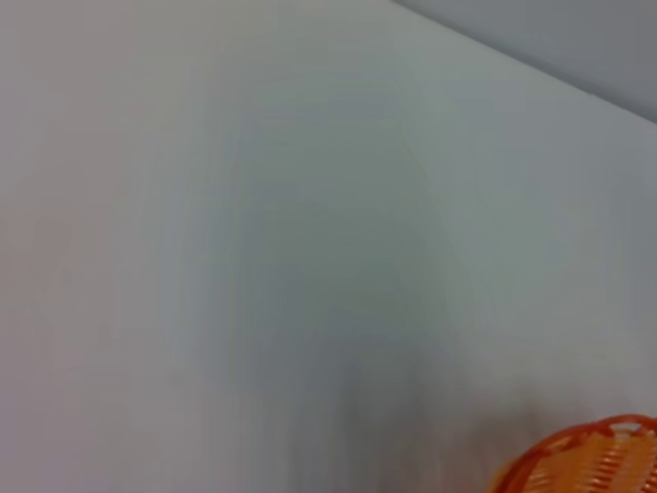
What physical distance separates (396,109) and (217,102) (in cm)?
10.4

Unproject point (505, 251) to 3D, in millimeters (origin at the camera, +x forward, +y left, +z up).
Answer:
(313, -92, -1)

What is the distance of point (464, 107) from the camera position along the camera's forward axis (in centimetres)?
35.4

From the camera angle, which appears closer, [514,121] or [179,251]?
[179,251]

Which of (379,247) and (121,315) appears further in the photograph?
(379,247)

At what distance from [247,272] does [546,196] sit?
0.685 feet

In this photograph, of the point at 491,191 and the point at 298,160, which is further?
the point at 491,191

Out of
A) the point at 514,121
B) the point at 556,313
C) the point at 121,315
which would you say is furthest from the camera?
the point at 514,121

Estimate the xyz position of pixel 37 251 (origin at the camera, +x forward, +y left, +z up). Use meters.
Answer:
(0.185, 0.084, 0.000)

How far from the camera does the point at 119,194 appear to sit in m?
0.208

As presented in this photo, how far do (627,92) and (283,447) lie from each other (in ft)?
1.318

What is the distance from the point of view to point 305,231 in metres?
0.246

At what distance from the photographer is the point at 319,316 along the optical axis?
231 mm

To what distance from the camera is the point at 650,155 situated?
0.462 meters

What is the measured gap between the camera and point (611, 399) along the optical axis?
0.305m

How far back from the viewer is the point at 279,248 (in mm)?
235

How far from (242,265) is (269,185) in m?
0.040

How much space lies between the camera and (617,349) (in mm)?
327

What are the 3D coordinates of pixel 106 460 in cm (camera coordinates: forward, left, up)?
(17.1, 5.8, -5.7)

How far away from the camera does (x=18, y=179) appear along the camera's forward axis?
19.2 centimetres

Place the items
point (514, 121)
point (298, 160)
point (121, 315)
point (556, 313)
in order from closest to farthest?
point (121, 315), point (298, 160), point (556, 313), point (514, 121)

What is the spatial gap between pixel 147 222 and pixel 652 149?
1.329 feet

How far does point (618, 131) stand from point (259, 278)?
0.340 metres
